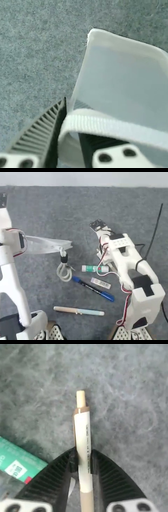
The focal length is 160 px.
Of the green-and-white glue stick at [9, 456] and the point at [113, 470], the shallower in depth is the point at [113, 470].
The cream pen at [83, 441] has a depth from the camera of 0.12 metres.
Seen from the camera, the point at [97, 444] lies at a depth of 0.14 metres.
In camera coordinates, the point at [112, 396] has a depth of 0.12 metres.
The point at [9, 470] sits 0.13 metres from the camera.
